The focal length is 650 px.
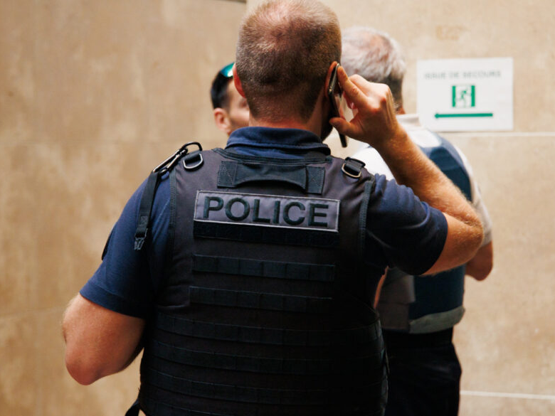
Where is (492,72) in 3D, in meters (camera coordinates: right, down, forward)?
(0.93, -0.58, 2.81)

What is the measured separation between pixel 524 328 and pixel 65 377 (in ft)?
6.55

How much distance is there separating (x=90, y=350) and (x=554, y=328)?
2348 mm

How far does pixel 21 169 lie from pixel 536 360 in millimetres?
2317

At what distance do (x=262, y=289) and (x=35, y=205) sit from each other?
1.78 m

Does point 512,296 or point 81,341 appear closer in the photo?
point 81,341

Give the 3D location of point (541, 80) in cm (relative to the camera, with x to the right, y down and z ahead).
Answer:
(113, -55, 279)

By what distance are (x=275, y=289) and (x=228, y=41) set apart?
245cm

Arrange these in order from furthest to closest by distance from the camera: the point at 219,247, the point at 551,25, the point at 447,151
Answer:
the point at 551,25 > the point at 447,151 > the point at 219,247

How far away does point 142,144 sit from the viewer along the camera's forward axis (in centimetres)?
297

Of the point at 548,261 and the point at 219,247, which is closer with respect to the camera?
the point at 219,247

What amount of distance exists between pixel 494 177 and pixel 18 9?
2.07 meters

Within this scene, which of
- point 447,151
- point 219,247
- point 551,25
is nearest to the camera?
point 219,247

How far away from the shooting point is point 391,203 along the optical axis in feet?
3.52

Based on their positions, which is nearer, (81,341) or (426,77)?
(81,341)

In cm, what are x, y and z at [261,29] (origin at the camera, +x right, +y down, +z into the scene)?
(-3, -30, 111)

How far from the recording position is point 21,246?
2.53 metres

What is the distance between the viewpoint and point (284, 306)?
107 cm

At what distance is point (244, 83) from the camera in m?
1.14

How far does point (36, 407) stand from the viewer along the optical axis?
261cm

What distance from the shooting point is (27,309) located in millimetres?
2570

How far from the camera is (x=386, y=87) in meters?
1.19

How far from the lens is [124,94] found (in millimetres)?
2880
